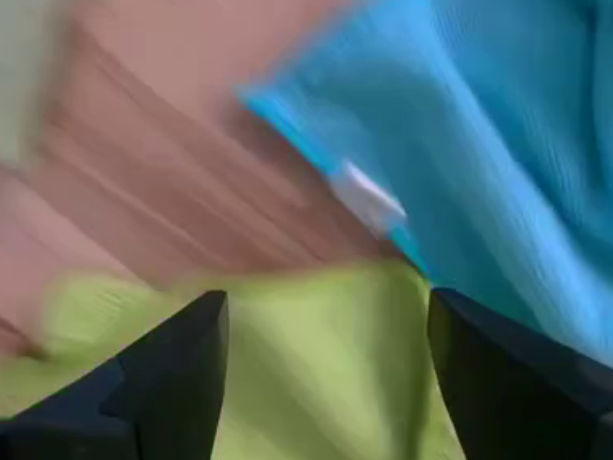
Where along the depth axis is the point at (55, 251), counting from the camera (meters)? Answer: 0.178 meters
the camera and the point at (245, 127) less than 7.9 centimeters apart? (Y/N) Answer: N
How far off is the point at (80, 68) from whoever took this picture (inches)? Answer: 6.6 inches
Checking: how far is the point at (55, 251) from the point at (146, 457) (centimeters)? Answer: 13.6 centimeters
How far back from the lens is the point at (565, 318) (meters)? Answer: 0.161 meters
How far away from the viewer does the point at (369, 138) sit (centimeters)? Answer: 16.6 centimeters
